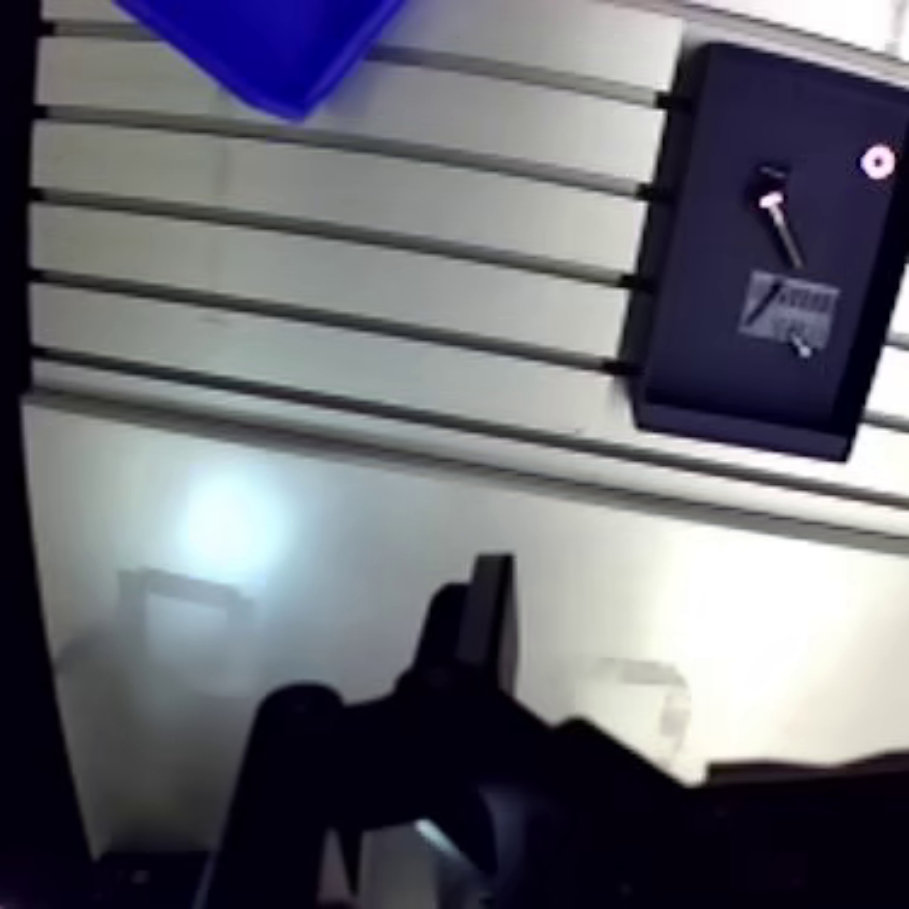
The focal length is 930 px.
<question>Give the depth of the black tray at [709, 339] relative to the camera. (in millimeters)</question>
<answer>Looks like 502 mm.</answer>
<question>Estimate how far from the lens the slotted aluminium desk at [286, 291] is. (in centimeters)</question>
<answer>Its depth is about 49.4 cm.</answer>
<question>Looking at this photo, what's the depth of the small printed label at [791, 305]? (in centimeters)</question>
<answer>Depth: 49.3 cm.</answer>
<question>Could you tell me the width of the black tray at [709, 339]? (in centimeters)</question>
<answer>The black tray at [709, 339]: about 14.2 cm.</answer>
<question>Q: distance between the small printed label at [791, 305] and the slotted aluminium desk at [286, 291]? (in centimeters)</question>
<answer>Approximately 27.9 cm.</answer>
